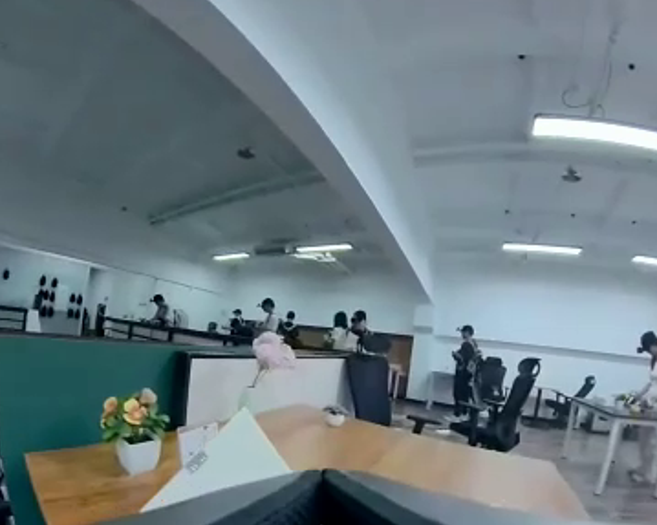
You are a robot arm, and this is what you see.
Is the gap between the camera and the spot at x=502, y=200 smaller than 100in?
No
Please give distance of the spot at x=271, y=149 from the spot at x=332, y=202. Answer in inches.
53.0in
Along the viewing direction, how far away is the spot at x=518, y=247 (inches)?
151.1in
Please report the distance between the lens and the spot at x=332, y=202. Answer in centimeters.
455.7cm
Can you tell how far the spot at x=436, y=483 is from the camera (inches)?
18.3in
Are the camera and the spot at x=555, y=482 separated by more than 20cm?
Yes
